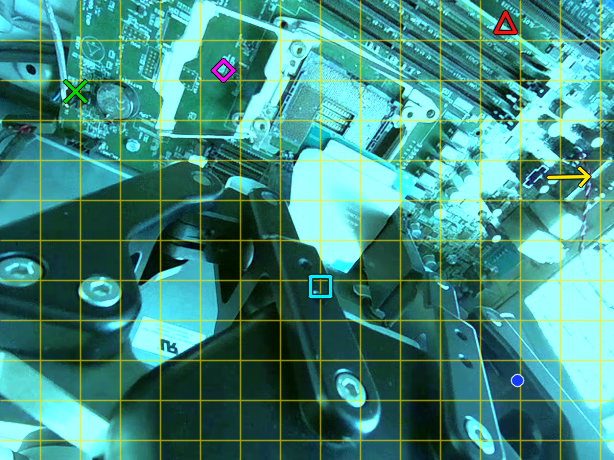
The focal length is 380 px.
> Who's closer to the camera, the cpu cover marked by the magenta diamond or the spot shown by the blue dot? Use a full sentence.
Weighing the cpu cover marked by the magenta diamond against the spot shown by the blue dot for camera distance, the nearer is the spot shown by the blue dot.
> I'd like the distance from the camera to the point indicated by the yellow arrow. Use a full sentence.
The distance from the camera to the point indicated by the yellow arrow comes out to 20.5 centimeters.
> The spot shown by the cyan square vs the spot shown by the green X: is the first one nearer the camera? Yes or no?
yes
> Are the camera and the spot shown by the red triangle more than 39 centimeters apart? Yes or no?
no
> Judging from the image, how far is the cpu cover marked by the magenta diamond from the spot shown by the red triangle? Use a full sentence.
A straight line from the cpu cover marked by the magenta diamond to the spot shown by the red triangle would be 14.7 centimeters long.
